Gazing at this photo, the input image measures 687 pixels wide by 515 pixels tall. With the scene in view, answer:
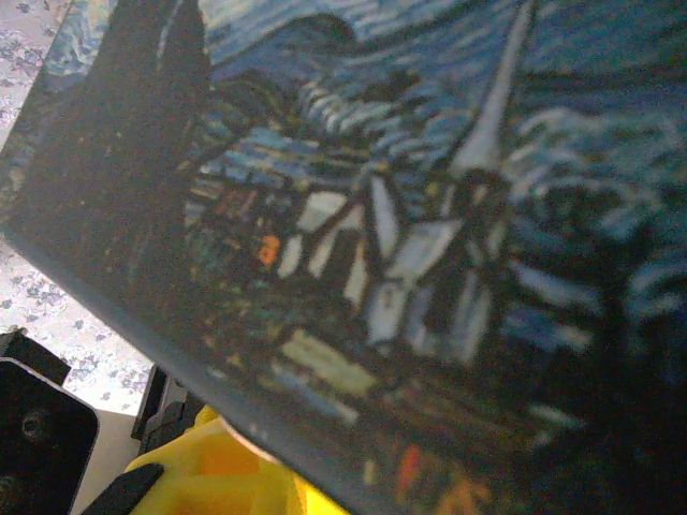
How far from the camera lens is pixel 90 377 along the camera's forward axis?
59.6 centimetres

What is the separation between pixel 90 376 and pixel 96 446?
21.10 inches

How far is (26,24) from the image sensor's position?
1.716 feet

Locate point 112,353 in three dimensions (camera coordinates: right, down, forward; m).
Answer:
(-0.344, 0.141, 0.614)

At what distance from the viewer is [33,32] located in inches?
20.82

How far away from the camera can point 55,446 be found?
0.399 ft

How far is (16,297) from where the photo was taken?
53.4cm

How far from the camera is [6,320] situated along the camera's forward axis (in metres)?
0.528

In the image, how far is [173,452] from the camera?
0.067 metres

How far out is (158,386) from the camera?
6.87 inches

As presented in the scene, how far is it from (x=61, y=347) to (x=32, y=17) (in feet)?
1.409

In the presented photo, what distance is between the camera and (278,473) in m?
0.060

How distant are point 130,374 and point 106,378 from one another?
0.033 meters

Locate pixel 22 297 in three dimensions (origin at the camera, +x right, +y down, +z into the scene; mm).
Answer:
(-418, 51, 537)

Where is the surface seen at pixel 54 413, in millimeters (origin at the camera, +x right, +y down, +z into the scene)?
(-88, 47, 125)
